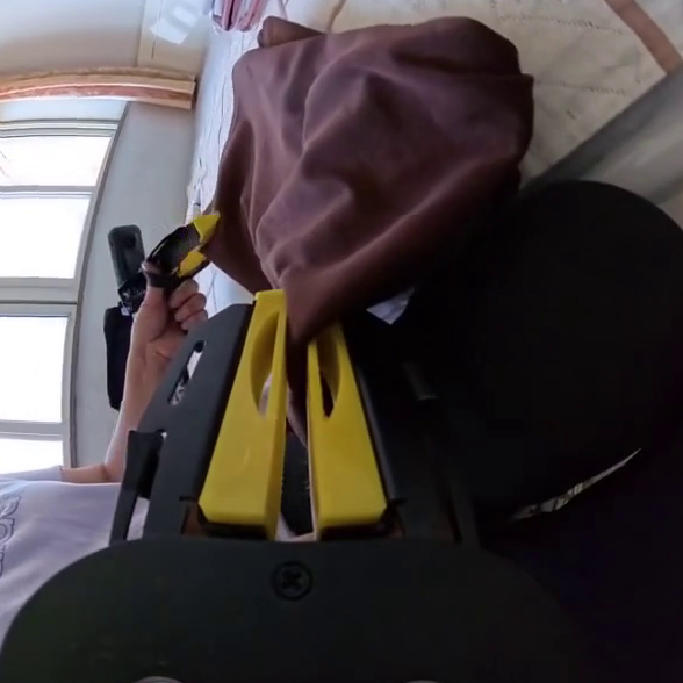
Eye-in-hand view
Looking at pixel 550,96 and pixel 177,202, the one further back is pixel 177,202.
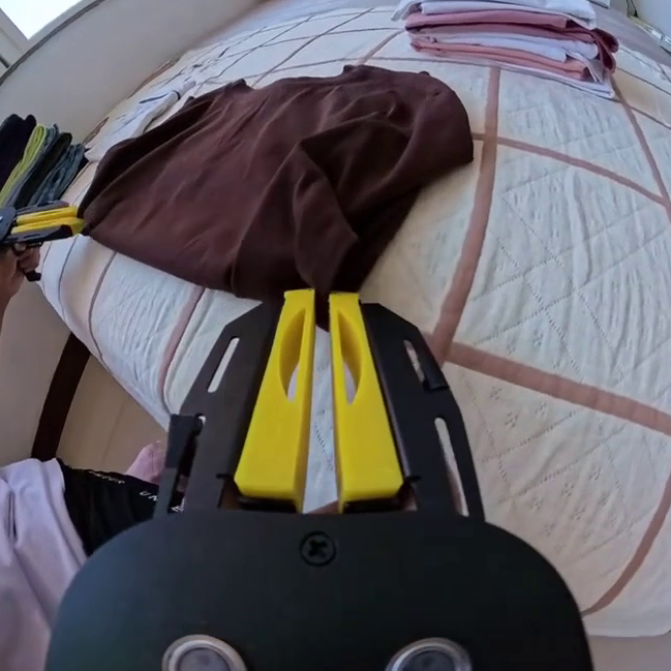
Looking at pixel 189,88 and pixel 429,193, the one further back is pixel 189,88.
